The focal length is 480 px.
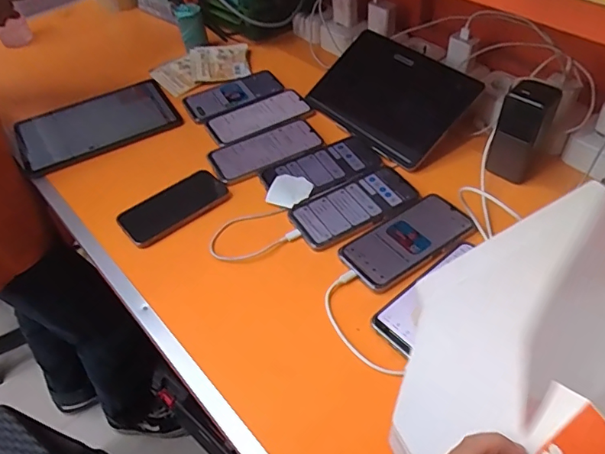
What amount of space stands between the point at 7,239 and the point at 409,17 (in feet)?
2.509

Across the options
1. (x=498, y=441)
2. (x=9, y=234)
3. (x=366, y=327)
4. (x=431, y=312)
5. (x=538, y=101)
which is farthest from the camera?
(x=9, y=234)

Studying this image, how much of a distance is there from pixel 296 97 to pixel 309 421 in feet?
1.694

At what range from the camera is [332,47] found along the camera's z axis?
85.2cm

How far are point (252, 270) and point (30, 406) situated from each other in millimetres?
1235

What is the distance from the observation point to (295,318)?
0.679 metres

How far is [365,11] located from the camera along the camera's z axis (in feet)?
2.884

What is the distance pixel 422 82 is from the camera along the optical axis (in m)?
0.729

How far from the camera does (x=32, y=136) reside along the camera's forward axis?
80.6cm

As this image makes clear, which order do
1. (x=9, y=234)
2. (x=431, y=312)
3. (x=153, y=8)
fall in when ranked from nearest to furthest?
(x=431, y=312) < (x=9, y=234) < (x=153, y=8)

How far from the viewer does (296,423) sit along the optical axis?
2.358 ft

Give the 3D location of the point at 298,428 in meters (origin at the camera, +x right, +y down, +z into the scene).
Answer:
(-0.006, 0.299, 0.720)

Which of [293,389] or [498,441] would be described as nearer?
[498,441]

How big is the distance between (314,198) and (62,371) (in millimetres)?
881

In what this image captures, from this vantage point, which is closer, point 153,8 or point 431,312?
point 431,312

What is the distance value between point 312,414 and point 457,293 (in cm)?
46.9

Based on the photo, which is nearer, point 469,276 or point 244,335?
point 469,276

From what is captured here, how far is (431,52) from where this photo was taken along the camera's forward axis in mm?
841

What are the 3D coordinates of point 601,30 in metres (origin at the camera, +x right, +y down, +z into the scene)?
(0.254, -0.167, 0.412)

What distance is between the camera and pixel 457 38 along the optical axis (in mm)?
750

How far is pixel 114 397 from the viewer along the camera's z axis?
1166mm

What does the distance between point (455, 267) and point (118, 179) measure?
0.535m

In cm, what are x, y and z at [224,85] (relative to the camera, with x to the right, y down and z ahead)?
(-13.7, -24.9, 85.0)
